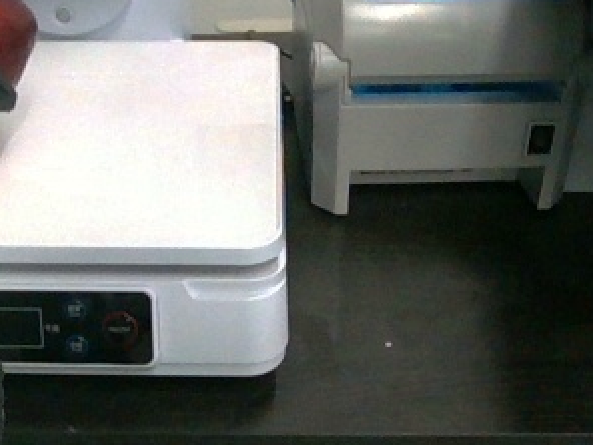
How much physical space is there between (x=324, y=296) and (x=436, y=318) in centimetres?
6.6

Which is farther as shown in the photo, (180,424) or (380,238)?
(380,238)

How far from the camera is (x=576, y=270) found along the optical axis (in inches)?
20.20

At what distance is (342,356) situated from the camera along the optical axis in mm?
439

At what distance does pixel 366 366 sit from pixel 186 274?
0.120m

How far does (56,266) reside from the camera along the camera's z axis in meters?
0.360

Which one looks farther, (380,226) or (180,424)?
(380,226)

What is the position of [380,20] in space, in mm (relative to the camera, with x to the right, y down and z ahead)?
(51, -122, 492)

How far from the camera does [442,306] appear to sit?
0.480 metres

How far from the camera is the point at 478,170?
575mm

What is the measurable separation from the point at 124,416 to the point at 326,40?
0.261 metres

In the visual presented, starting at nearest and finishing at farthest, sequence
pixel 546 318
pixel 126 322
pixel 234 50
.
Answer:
1. pixel 126 322
2. pixel 546 318
3. pixel 234 50

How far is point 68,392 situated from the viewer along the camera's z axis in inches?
15.75

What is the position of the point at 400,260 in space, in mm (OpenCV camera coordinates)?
(65, 24, 517)

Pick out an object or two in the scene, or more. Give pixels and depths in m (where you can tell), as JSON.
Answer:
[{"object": "white-and-blue printer", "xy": [446, 52], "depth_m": 0.503}, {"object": "scale", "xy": [114, 164]}, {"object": "mango", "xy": [6, 28], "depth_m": 0.384}]

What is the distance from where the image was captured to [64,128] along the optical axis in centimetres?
46.4

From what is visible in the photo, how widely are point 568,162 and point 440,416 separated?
238 millimetres

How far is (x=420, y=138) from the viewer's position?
1.745 feet
